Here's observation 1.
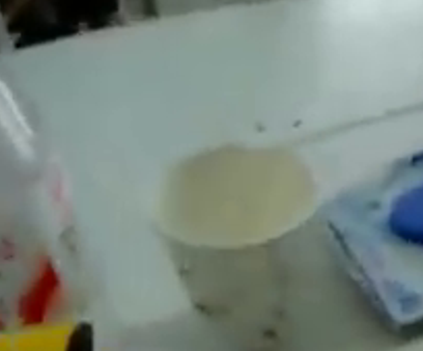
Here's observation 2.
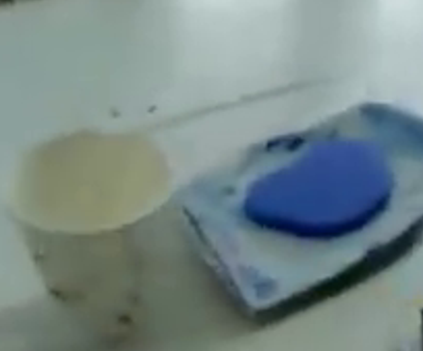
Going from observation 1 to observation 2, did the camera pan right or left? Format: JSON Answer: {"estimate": "right"}
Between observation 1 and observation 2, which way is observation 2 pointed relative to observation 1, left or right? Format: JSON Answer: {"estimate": "right"}
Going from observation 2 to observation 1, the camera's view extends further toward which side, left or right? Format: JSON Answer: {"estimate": "left"}
